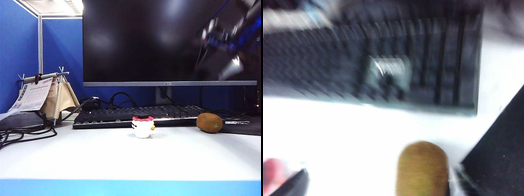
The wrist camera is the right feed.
In this photo, of the kiwi at (x=422, y=168) and the spot at pixel (x=281, y=34), the more distant one is the spot at pixel (x=281, y=34).
The spot at pixel (x=423, y=42) is at a depth of two hundred thirty-five millimetres.
Relative to the camera, the spot at pixel (x=465, y=24) sits at a depth of two hundred twenty-six millimetres.
The vector from the spot at pixel (x=465, y=160) to the kiwi at (x=422, y=168) has a length of sixty-three millimetres.
The range from the camera to the spot at pixel (x=334, y=164) is two hundred fifty-seven millimetres.
The depth of the spot at pixel (x=465, y=160) is two hundred seven millimetres.
From the lens, the spot at pixel (x=510, y=58) is about two hundred thirty millimetres away.
